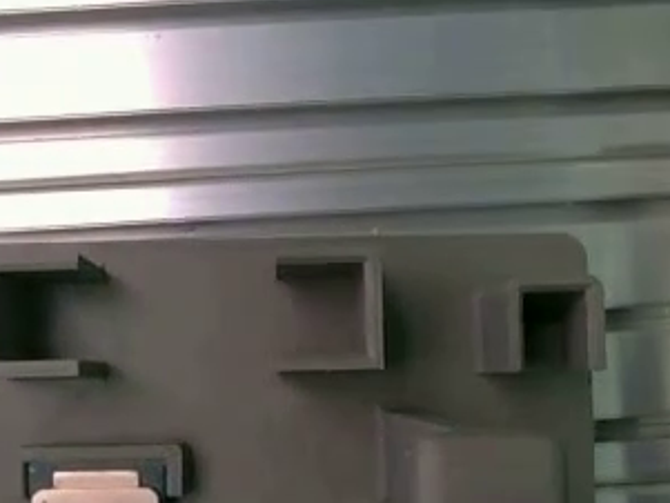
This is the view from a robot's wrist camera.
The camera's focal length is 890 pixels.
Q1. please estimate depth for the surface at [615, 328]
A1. About 324 millimetres.

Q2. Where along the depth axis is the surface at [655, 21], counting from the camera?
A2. About 338 millimetres.

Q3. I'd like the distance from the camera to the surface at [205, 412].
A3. About 303 millimetres.

